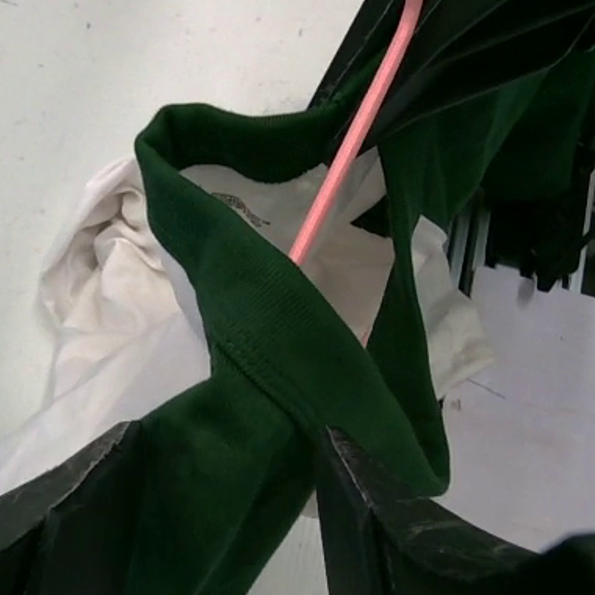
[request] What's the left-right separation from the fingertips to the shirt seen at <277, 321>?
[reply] Estimate: 0.5 inches to the right.
